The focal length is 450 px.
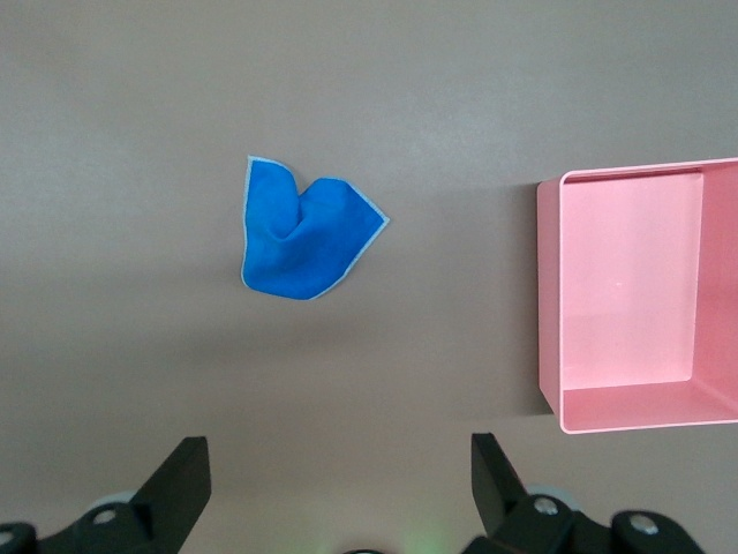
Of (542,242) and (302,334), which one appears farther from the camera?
(302,334)

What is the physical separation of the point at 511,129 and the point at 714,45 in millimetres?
267

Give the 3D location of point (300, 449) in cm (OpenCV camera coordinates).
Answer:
(-10.9, 25.9, 67.6)

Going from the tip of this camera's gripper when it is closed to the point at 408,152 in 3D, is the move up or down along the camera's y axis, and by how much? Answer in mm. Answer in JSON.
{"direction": "up", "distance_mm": 226}

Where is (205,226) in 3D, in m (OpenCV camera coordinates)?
(-0.229, -0.072, 0.614)

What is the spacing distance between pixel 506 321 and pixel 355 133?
1.087ft

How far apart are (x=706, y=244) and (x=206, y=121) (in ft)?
2.258

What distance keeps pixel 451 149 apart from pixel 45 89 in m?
0.539

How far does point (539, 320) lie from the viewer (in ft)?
2.041

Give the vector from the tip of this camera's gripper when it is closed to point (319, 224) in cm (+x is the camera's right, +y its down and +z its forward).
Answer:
(-5.4, -12.8, 39.8)

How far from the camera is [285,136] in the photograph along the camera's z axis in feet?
1.929

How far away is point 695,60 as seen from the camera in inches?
22.01

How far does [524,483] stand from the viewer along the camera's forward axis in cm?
68.1

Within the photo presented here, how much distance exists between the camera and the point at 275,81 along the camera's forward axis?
0.574 m

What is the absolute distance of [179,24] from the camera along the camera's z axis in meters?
0.562

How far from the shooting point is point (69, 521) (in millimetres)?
708

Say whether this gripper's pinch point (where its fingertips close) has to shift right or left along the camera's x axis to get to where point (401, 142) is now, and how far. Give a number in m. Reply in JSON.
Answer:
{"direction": "right", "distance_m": 0.050}

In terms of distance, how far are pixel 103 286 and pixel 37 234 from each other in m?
0.113

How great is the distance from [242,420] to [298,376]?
112 mm

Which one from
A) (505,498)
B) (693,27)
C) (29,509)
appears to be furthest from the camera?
(29,509)

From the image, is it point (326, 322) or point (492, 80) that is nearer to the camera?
point (492, 80)

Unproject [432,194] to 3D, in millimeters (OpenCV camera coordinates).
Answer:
(82, -113, 599)

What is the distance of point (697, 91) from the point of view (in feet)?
1.858

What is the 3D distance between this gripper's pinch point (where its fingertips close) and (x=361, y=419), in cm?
52.3

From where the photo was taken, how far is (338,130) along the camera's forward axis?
585 millimetres

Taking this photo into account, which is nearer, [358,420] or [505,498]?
[505,498]

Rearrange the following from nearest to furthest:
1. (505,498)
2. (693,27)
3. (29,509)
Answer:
(505,498)
(693,27)
(29,509)
